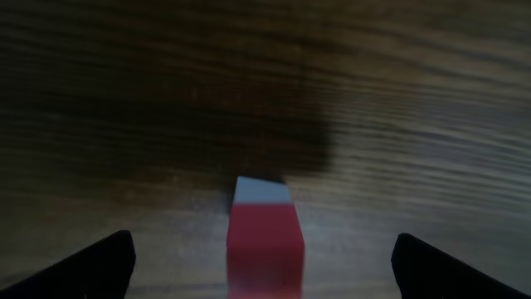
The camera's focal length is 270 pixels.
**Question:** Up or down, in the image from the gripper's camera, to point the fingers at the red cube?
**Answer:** up

